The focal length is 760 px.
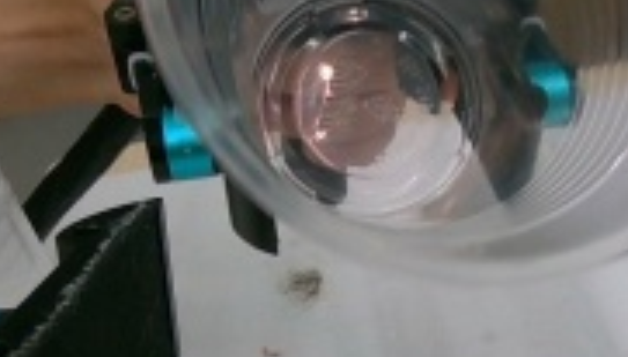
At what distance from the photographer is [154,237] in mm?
96

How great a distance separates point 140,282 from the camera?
0.091 meters

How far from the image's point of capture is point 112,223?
9.0 cm

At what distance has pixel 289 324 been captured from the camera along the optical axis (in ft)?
1.277

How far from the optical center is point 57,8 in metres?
0.314

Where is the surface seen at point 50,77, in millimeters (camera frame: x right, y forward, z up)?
(-108, 325, 41)

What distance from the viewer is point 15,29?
1.038ft

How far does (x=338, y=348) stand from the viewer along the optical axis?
0.368 metres

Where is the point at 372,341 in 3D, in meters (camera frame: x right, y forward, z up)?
(0.030, 0.368, -0.080)

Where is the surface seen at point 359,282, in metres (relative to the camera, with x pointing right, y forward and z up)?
(0.025, 0.412, -0.057)

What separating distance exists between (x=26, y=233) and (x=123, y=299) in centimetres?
9.8

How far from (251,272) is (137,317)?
0.347 m

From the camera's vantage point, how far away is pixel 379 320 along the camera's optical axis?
38.1 centimetres

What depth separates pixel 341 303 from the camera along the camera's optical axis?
0.398 meters
